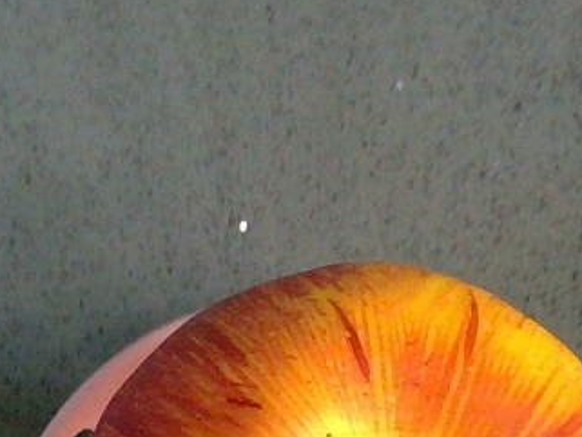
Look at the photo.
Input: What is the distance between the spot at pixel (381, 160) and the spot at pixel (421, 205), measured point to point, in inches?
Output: The straight-line distance between the spot at pixel (381, 160) and the spot at pixel (421, 205) is 0.9 in.
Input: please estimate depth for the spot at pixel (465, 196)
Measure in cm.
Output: Relative to the camera, the spot at pixel (465, 196) sits at a depth of 27.0 cm.
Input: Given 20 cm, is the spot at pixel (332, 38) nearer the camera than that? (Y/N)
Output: N
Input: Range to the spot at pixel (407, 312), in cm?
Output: The estimated depth of the spot at pixel (407, 312) from the camera is 7.5 cm.
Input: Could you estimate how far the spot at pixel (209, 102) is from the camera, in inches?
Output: The spot at pixel (209, 102) has a depth from the camera of 11.5 in.
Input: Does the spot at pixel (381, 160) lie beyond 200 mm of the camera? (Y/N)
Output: Y
